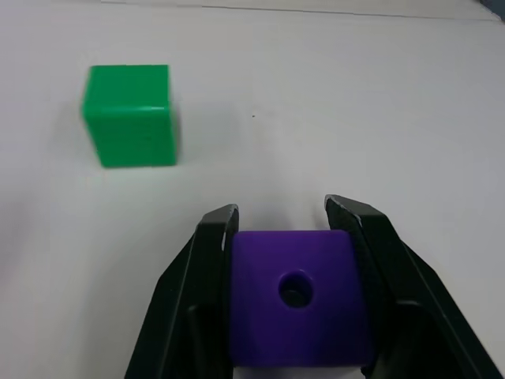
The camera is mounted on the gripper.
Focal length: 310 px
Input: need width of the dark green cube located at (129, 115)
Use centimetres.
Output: 3.1
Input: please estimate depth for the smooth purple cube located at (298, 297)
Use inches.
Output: 3.0
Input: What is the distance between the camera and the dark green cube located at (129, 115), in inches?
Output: 4.3
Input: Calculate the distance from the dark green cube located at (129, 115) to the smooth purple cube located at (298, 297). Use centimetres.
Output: 8.3
